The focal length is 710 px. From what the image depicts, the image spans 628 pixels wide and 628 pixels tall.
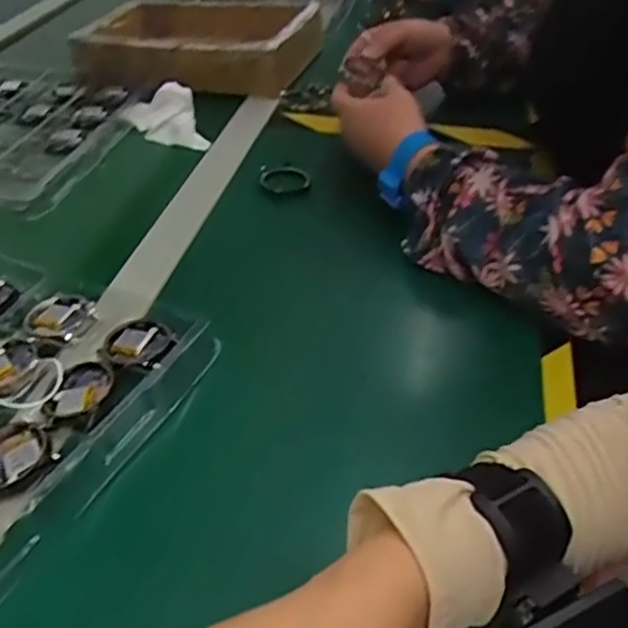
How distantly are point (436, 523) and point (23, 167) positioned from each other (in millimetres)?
596

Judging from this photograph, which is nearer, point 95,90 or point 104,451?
point 104,451

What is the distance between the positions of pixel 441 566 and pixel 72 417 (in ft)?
0.843

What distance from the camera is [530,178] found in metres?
0.535

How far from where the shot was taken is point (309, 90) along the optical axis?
82.1 cm

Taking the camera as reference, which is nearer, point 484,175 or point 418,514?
point 418,514

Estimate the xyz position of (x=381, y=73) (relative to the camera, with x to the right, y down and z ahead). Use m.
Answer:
(0.067, -0.238, 0.703)

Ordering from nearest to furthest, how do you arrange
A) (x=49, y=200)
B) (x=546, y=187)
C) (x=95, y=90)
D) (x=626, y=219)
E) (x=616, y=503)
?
1. (x=616, y=503)
2. (x=626, y=219)
3. (x=546, y=187)
4. (x=49, y=200)
5. (x=95, y=90)

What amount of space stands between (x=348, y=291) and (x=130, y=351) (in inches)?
8.78

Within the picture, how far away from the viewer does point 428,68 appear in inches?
30.42

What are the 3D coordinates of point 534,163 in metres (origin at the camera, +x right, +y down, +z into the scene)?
(0.232, -0.158, 0.750)

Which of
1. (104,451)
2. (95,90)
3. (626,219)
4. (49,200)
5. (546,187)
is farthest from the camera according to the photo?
(95,90)

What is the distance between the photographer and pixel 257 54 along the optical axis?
2.639 feet

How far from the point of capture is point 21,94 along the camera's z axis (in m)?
0.845

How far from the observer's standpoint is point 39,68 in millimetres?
872

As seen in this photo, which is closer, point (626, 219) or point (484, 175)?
point (626, 219)

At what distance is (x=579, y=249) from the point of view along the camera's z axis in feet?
1.543

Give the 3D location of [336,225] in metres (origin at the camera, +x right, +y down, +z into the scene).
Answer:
(0.020, -0.081, 0.647)

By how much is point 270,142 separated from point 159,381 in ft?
1.182

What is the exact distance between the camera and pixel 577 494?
29.7 centimetres

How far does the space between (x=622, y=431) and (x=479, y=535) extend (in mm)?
95

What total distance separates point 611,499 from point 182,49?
678 millimetres

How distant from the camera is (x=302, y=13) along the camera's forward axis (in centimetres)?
86.7
